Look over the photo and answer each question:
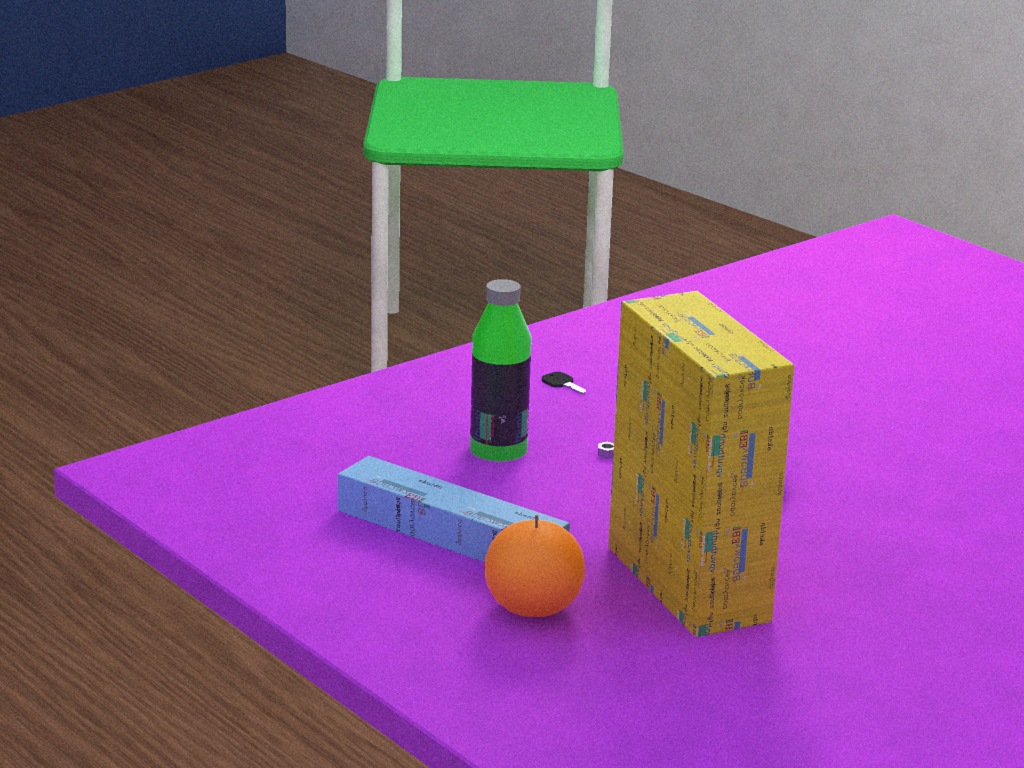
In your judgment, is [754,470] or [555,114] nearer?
[754,470]

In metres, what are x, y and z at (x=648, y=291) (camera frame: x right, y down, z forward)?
(0.145, -0.099, 2.448)

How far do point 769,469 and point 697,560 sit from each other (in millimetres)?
90

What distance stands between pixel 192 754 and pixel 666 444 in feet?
4.60

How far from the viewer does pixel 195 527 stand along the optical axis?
1936 millimetres

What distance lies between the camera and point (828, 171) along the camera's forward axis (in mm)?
4763

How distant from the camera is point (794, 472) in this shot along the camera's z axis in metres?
2.06

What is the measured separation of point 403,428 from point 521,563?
1.236 ft

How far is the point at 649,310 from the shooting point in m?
1.81

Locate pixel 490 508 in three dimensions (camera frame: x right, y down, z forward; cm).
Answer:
(-1.8, 10.3, 190.4)

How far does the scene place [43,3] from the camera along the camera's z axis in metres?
5.39

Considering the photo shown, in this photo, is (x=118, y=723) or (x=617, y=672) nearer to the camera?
(x=617, y=672)

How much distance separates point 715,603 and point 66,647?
166.9 centimetres

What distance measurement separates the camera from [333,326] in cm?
432.4

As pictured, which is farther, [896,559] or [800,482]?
[800,482]

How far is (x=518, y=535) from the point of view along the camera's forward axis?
70.48 inches

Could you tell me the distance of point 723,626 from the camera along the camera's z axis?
1801 mm
